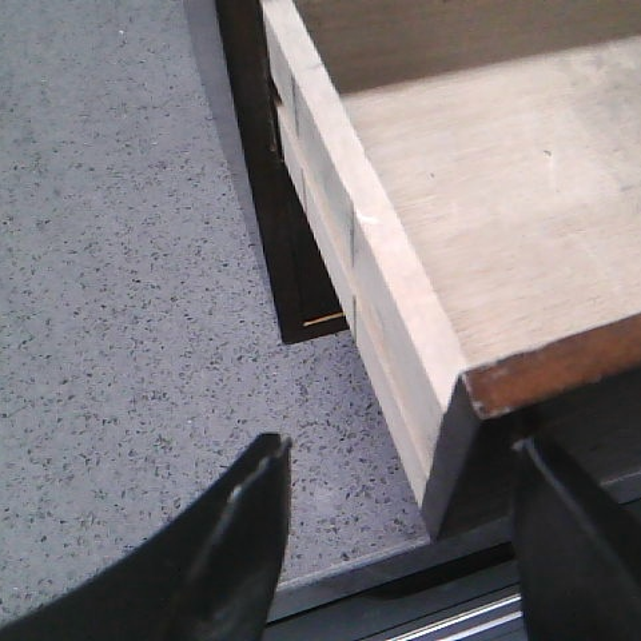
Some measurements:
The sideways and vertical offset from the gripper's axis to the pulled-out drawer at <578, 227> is six centimetres right and one centimetre up.
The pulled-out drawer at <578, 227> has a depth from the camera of twenty-three centimetres.
